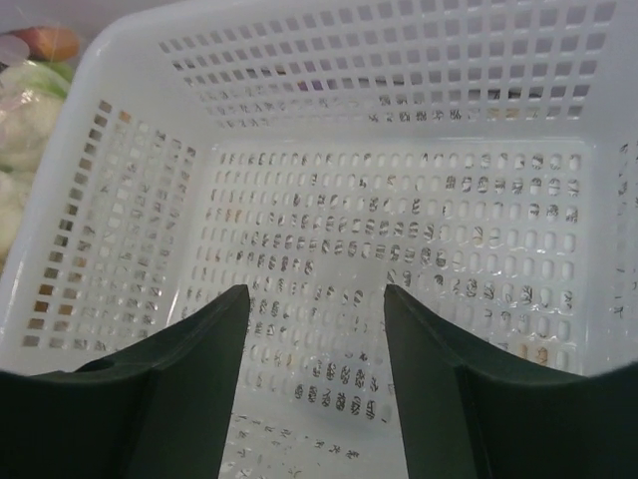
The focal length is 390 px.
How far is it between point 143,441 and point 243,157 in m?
0.281

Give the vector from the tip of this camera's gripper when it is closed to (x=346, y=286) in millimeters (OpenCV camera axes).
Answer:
(19, 9, 110)

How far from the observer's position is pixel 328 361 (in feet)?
0.824

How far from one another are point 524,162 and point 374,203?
95 mm

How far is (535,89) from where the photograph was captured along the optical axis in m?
0.213

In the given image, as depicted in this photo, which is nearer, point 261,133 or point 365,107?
point 365,107

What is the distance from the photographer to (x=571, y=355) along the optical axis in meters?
0.202

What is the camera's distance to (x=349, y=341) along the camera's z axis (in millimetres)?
249

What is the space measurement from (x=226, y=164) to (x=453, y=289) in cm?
20.4

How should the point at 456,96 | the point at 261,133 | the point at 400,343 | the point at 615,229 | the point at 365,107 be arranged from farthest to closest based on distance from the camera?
the point at 261,133, the point at 365,107, the point at 456,96, the point at 615,229, the point at 400,343

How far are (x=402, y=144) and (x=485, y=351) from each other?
208mm

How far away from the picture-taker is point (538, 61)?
0.650ft

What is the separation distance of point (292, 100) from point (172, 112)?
93mm

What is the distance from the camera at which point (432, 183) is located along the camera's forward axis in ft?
0.840

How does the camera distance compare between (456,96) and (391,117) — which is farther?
(391,117)

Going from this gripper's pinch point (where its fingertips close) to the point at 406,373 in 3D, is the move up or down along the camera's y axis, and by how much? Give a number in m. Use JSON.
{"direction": "down", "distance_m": 0.018}

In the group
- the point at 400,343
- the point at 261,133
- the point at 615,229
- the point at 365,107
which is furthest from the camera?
the point at 261,133

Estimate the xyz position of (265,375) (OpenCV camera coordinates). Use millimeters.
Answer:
(-36, 89, 265)

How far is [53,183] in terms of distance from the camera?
0.237m

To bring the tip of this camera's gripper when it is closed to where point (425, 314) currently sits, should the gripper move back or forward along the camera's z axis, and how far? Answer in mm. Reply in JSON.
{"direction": "back", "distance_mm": 39}

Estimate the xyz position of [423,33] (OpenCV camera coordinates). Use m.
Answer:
(0.053, -0.108, 0.199)

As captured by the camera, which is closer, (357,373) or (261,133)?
(357,373)

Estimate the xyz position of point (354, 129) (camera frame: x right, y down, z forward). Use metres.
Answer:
(0.025, -0.081, 0.277)

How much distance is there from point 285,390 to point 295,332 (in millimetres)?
38

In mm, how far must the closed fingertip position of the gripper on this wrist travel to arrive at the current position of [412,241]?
119

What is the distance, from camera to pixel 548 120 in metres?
0.226

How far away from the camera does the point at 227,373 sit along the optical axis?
11.6 centimetres
